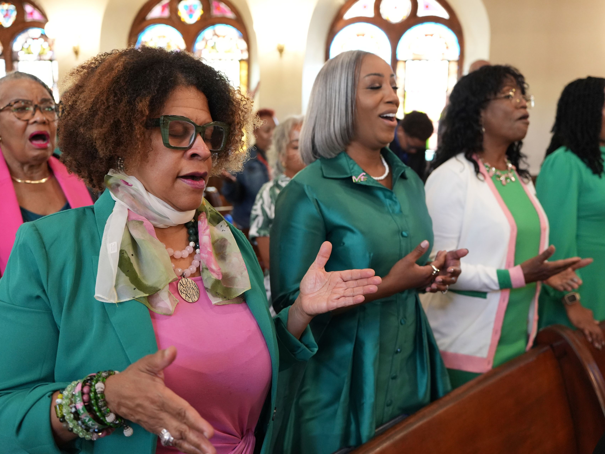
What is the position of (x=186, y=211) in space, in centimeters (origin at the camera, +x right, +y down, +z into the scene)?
(-26, -4, 126)

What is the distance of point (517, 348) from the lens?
2.11 m

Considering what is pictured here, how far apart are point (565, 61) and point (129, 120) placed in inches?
306

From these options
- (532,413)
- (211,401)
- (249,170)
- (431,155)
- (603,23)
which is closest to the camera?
(211,401)

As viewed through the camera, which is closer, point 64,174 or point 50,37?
point 64,174

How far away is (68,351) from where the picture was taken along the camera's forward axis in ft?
3.47

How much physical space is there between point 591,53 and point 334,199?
7290 mm

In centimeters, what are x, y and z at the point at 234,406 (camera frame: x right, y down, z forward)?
(-15, 39, 120)

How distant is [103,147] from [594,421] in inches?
61.3

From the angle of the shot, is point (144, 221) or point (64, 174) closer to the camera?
point (144, 221)

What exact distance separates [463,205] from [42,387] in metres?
1.52

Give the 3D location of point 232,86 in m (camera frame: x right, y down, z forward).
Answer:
(-0.18, -0.36, 1.42)

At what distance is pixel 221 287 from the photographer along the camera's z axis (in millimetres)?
1243

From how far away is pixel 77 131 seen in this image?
1.23 meters

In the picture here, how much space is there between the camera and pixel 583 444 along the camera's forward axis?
1.65 metres

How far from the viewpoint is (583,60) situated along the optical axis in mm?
7498

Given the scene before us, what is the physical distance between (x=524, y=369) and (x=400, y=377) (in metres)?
0.37

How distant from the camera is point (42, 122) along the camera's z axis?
2.03 metres

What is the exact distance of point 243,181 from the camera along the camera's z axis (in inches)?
166

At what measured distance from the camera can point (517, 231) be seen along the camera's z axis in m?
2.08

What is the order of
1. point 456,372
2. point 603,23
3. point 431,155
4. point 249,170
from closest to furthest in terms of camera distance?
point 456,372
point 249,170
point 603,23
point 431,155

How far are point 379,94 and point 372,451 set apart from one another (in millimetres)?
1104

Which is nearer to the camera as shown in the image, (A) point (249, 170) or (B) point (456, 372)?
(B) point (456, 372)
